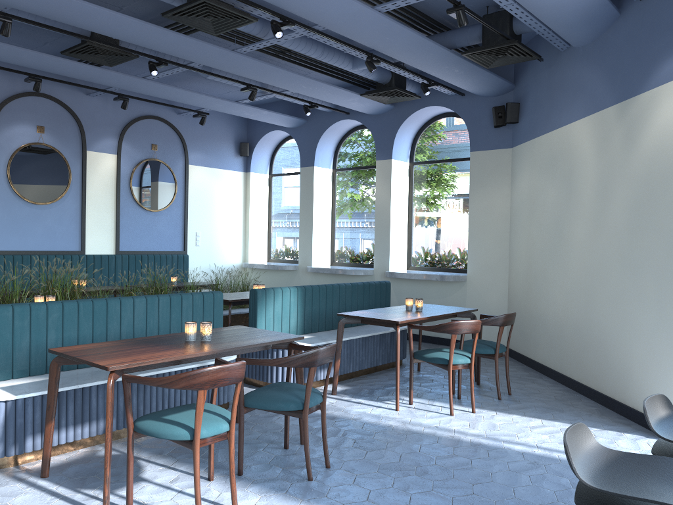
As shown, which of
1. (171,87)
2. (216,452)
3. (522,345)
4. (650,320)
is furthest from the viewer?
(171,87)

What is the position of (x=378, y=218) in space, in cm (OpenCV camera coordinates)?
(65, -52, 893)

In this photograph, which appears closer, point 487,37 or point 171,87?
point 487,37

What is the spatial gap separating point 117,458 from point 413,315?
274 centimetres

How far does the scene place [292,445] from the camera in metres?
4.04

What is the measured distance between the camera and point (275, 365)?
339 centimetres

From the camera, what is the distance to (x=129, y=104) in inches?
357

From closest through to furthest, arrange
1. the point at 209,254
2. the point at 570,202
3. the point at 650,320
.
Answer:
the point at 650,320 < the point at 570,202 < the point at 209,254

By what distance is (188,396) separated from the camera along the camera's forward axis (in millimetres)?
4465

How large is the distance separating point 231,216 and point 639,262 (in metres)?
7.41

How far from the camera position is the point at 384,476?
353 centimetres

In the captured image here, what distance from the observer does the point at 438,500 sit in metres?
3.22

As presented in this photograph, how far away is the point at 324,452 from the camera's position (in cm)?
364

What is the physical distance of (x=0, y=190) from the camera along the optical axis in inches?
303

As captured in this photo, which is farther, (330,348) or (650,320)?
(650,320)

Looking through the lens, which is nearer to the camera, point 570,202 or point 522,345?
point 570,202

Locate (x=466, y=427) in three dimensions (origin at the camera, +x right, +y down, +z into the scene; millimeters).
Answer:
(1009, 1355, 4510)

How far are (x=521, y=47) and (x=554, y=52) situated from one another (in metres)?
0.85

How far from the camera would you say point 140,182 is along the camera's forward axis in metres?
9.25

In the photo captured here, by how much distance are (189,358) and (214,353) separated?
0.57 ft

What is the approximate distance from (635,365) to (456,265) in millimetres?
3977

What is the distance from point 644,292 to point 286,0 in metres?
3.74

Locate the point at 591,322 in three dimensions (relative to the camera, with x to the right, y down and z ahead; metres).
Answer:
(2.40, 0.66, 5.49)
